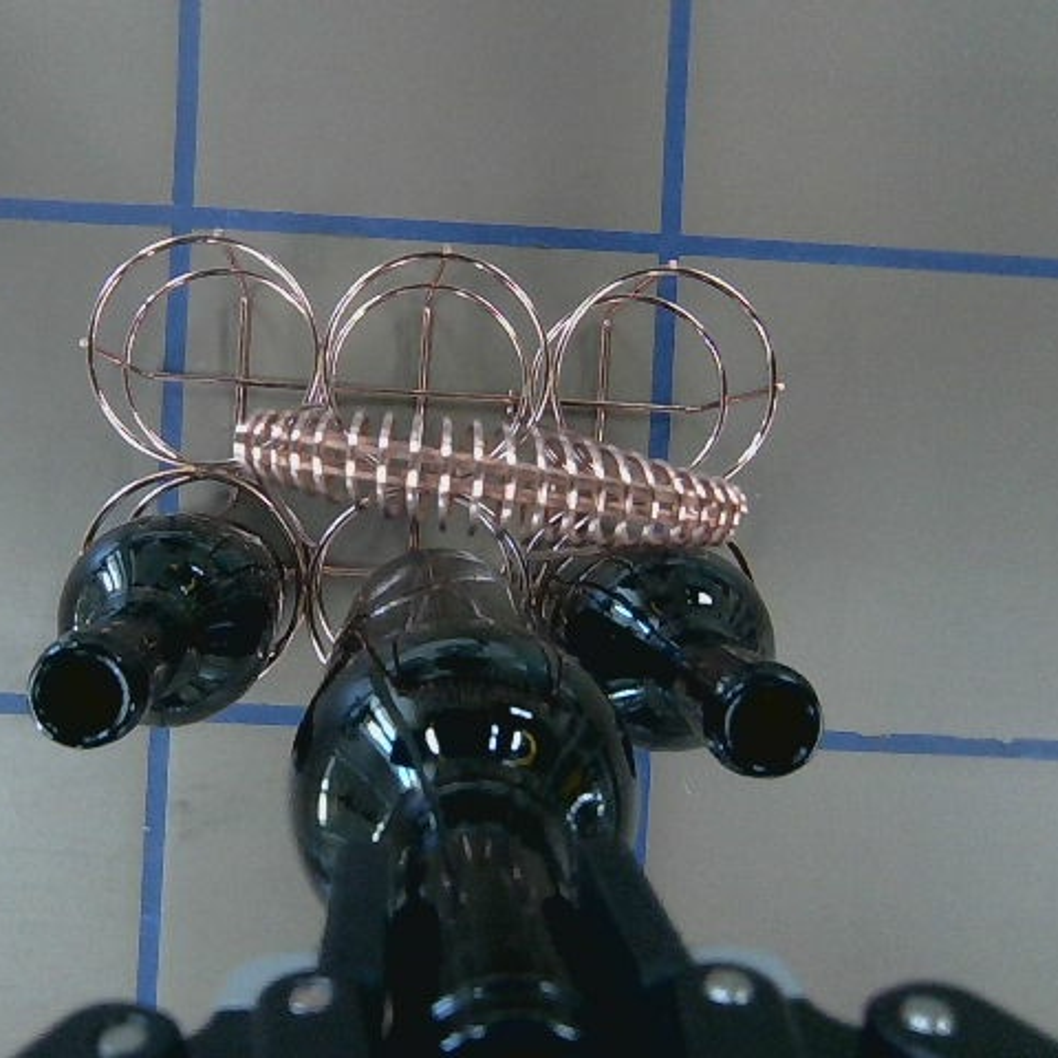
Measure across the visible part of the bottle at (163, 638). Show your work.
Actual span ~ 6.9 cm
Edge pixels: (61, 600), (257, 674)
Span in the image = sqrt((257 - 61)**2 + (674 - 600)**2) = 210 px
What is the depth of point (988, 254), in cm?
49.9
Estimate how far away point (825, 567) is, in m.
0.50
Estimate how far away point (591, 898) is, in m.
0.14
